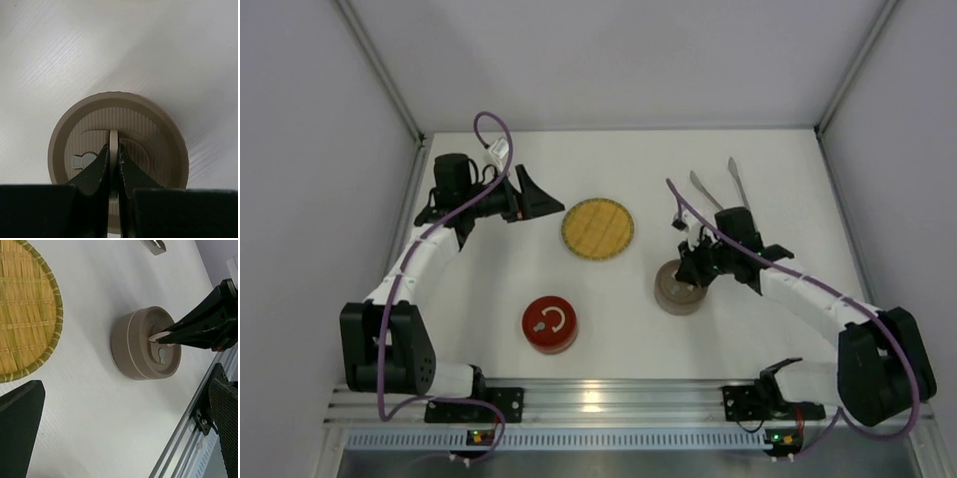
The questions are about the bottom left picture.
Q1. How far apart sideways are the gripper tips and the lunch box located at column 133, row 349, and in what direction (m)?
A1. 0.014 metres to the right

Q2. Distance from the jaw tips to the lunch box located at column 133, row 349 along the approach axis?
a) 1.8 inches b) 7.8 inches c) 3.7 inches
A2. b)

